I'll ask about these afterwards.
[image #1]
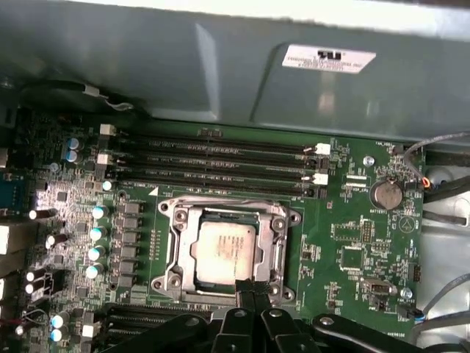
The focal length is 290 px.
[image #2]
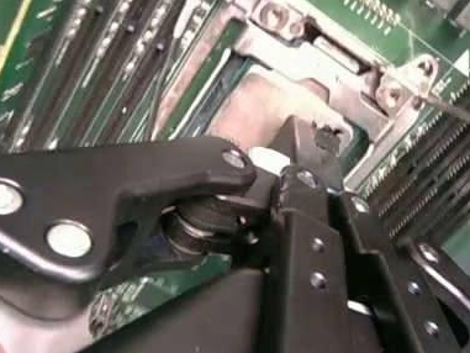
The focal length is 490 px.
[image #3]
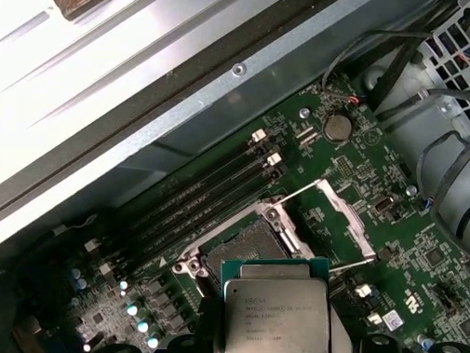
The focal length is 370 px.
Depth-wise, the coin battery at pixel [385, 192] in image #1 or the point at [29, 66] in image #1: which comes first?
The closer one is the point at [29, 66] in image #1.
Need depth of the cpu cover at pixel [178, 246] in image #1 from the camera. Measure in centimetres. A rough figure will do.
The camera is 20cm from the cpu cover at pixel [178, 246] in image #1.
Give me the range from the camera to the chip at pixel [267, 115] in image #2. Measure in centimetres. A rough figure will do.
I'd say 16cm.
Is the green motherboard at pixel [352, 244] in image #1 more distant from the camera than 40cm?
No.
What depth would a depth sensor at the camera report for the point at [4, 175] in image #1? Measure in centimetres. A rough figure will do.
20cm, roughly.
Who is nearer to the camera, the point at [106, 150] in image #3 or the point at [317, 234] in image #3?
The point at [106, 150] in image #3 is nearer.
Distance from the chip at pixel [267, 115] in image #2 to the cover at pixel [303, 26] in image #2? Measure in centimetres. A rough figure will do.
It's about 3cm.
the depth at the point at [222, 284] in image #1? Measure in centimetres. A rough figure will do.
Its depth is about 20cm.
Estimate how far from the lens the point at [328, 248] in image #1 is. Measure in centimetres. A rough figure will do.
Looks like 21cm.
